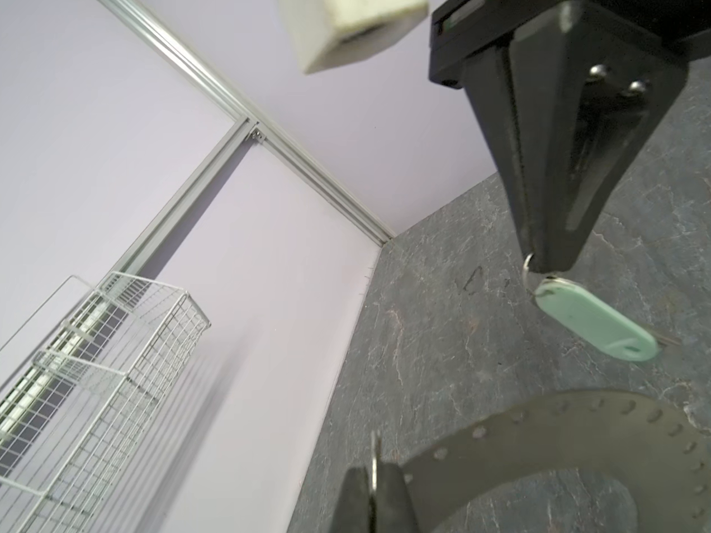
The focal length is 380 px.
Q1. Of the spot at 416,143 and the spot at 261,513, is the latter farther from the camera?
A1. nope

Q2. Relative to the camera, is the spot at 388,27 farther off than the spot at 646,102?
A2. nope

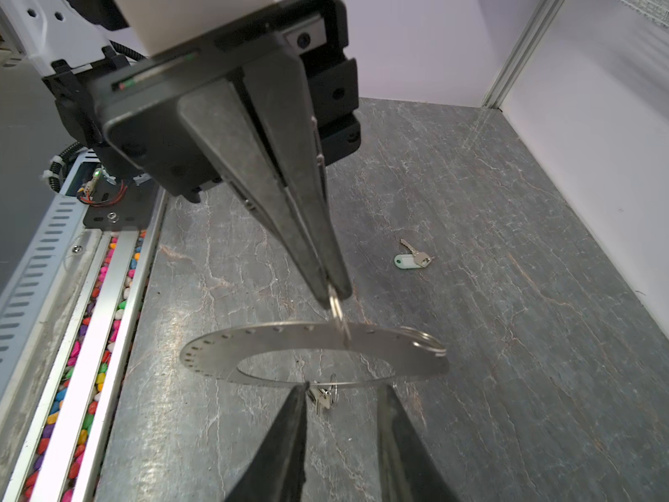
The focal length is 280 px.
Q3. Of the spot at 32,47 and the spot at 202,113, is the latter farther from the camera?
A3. nope

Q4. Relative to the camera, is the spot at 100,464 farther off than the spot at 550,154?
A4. nope

